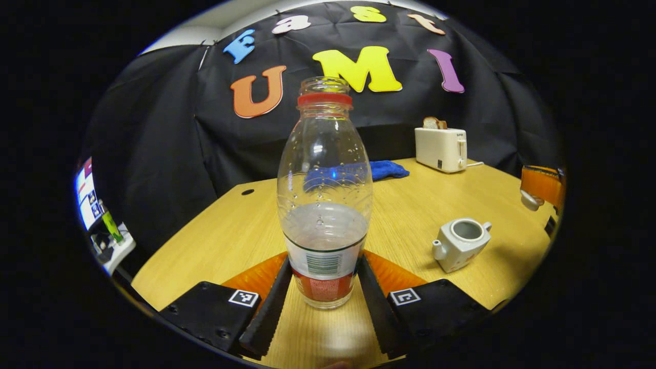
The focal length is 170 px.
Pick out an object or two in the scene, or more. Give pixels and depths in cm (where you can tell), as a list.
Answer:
- white lid (528, 201)
- clear water bottle (324, 205)
- white teapot (461, 243): 11.6 cm

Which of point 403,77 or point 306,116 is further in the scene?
point 403,77

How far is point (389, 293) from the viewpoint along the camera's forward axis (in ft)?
0.226

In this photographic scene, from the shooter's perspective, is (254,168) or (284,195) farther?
(254,168)

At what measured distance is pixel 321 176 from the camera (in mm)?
83

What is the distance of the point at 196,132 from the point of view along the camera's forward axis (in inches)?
23.00

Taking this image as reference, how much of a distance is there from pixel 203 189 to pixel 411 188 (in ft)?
2.891

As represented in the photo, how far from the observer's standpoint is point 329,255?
94 millimetres

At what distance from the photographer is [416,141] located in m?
0.516

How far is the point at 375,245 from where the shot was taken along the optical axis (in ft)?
0.704

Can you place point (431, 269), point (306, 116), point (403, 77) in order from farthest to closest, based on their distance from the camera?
point (403, 77)
point (431, 269)
point (306, 116)

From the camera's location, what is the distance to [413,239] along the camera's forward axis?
0.210 metres

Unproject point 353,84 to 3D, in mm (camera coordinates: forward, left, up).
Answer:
(499, -99, 448)

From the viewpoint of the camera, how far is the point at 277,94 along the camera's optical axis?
1.761ft

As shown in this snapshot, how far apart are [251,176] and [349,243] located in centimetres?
70.6

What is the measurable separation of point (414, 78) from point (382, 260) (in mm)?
769

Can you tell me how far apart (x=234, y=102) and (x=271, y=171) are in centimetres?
41.6

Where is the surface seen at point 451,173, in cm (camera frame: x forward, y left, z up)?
(41.0, -39.4, 5.5)
